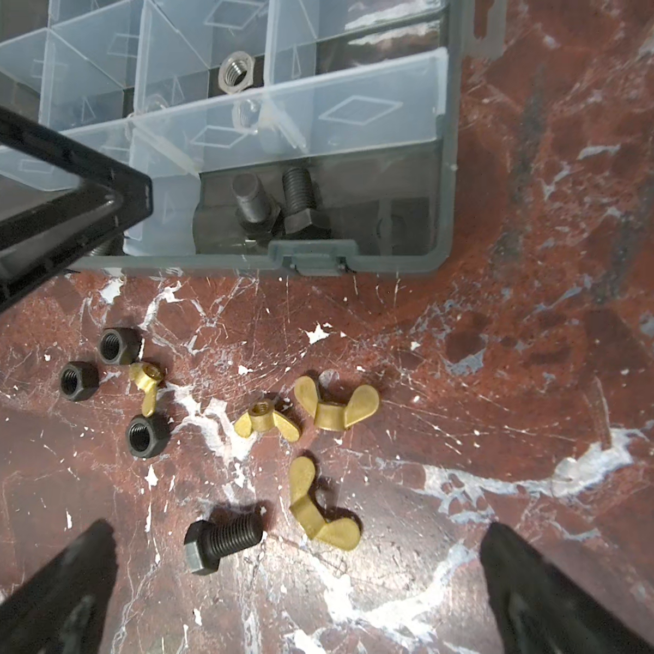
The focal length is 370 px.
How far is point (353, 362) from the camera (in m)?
0.197
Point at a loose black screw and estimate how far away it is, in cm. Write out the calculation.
Pixel: (223, 538)
Opposite edges: (184, 551), (263, 532)
Size in pixels = sqrt((263 - 184)**2 + (551 - 532)**2) = 81 px
Actual size ~ 4.5 cm
Distance = focal length * actual size / size in pixels = 370 * 4.5 / 81 = 20.6 cm
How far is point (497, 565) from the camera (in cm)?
8.6
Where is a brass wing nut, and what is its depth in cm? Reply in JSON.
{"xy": [312, 513], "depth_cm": 18.8}
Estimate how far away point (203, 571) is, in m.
0.207
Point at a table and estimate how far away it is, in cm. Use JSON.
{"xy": [577, 397], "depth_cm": 15.9}
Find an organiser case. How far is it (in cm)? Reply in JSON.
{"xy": [447, 226], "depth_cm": 13.8}
